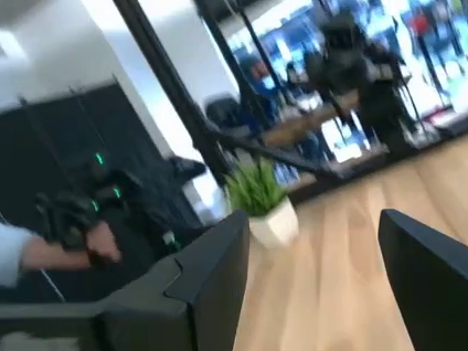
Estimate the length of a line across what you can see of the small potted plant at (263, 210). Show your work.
Physical span: about 15.6 cm
Opposite edges: (241, 166), (281, 245)
Span in pixels = sqrt((281 - 241)^2 + (245 - 166)^2) = 89 px
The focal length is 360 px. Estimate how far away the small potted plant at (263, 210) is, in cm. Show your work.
Distance from the camera = focal length * physical span / span in pixels = 360 * 15.6 / 89 = 63.1 cm
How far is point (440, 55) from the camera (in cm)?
431.4
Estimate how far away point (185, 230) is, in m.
0.893
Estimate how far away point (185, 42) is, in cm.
308.4
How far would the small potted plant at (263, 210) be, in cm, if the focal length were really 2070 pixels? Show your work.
Distance from the camera = focal length * physical span / span in pixels = 2070 * 15.6 / 89 = 362.8 cm
